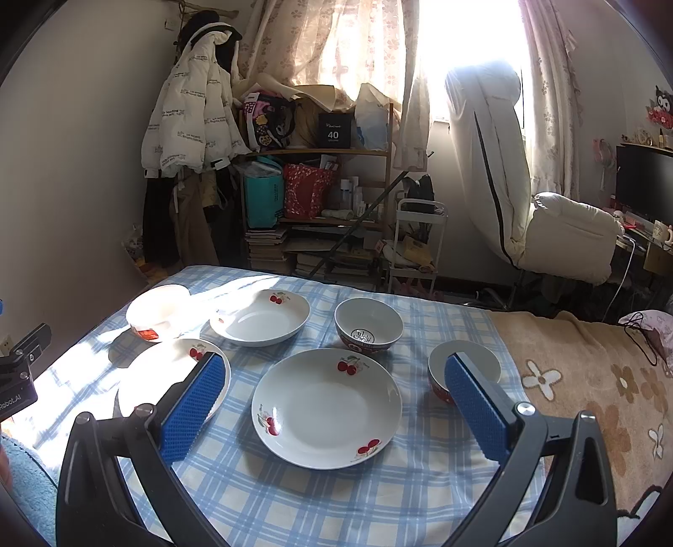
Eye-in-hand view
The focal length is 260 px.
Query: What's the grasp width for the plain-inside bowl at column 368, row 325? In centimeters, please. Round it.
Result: 11
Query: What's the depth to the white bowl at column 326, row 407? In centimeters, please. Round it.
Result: 32
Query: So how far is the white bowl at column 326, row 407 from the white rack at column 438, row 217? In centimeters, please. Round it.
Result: 79
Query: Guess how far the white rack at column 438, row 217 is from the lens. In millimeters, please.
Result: 879
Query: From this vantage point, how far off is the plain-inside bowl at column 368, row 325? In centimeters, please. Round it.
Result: 45
